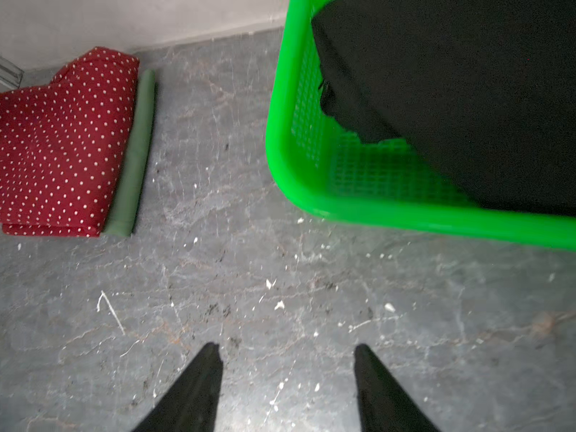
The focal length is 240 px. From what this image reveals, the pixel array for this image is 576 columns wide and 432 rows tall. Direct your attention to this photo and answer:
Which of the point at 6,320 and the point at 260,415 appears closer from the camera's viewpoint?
the point at 260,415

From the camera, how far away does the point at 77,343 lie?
0.32 meters

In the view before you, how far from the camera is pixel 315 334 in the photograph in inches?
9.61

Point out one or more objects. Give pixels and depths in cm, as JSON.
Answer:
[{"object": "black skirt", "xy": [499, 105], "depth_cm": 14.9}, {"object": "green basket", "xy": [442, 225], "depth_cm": 15.0}, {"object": "olive green skirt", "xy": [132, 160], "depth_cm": 33.0}]

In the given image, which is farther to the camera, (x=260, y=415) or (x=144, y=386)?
(x=144, y=386)

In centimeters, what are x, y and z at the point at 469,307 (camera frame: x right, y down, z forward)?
(16.2, 7.7, 21.5)

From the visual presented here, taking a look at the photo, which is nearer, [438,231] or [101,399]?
[438,231]

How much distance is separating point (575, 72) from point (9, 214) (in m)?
0.56

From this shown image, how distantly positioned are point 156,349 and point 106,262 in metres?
0.14

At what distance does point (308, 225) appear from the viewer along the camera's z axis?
269 millimetres

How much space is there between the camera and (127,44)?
0.42m

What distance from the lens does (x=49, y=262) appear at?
0.36 meters

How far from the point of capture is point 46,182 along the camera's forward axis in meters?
0.29

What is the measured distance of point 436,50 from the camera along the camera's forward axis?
0.522 ft

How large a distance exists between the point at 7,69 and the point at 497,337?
2.969ft

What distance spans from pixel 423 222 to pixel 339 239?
0.11 meters

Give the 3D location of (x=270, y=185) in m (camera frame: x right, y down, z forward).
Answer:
(-0.021, -0.035, 0.292)

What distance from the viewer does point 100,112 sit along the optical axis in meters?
0.30
